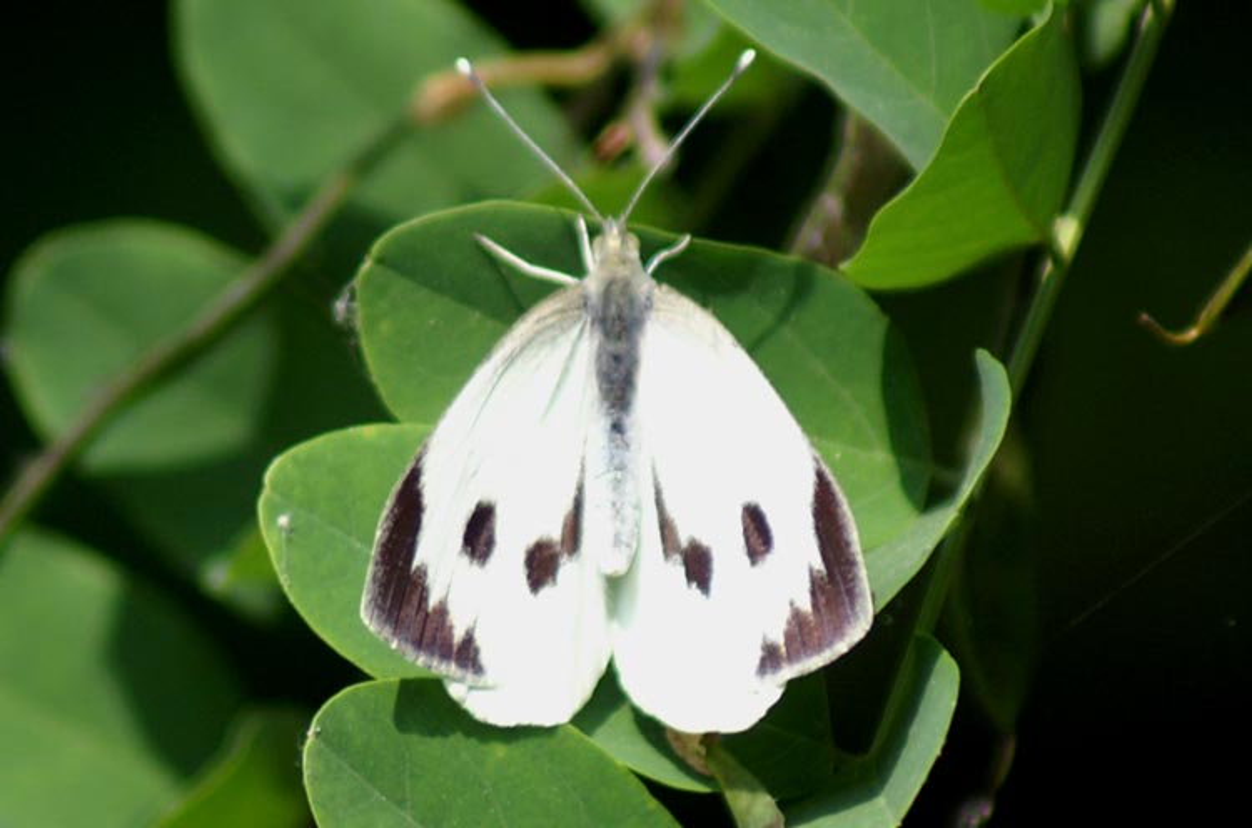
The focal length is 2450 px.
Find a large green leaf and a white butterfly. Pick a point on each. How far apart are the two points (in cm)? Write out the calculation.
Large green leaf: pixel (738, 284), depth ≈ 15.8 cm
White butterfly: pixel (616, 513), depth ≈ 15.9 cm
Difference across the image ≈ 1.7 cm
Depth difference = 15.9 − 15.8 = 0.1 cm
Straight-line distance = √(difference across the image² + depth difference²) = √(1.7² + 0.1²) = 1.7 cm
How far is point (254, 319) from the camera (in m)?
0.214
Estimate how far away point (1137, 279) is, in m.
0.212
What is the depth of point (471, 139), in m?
0.214
